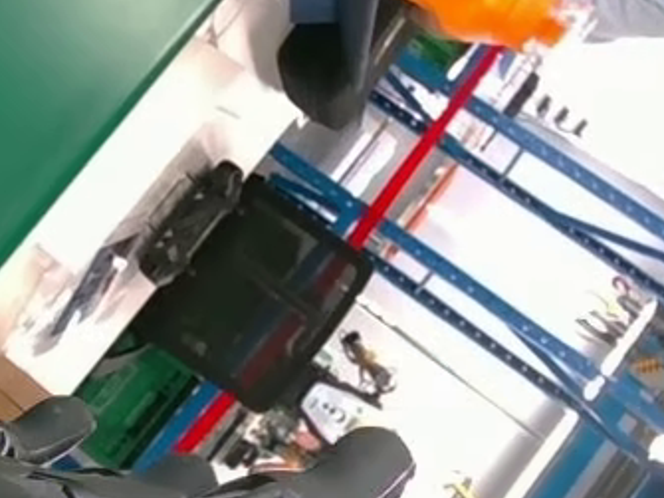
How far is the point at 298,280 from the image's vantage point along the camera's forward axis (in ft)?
6.647

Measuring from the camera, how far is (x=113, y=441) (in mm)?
2249

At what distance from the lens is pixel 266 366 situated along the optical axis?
6.506 feet

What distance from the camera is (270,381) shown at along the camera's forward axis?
6.493 feet

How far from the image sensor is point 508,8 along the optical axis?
667mm
